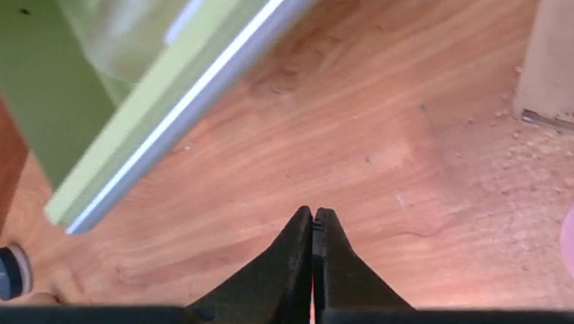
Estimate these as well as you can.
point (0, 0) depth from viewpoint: 11 inches
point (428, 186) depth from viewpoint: 10 inches
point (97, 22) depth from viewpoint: 9 inches
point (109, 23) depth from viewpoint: 9 inches
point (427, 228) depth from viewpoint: 11 inches
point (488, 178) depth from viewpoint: 9 inches
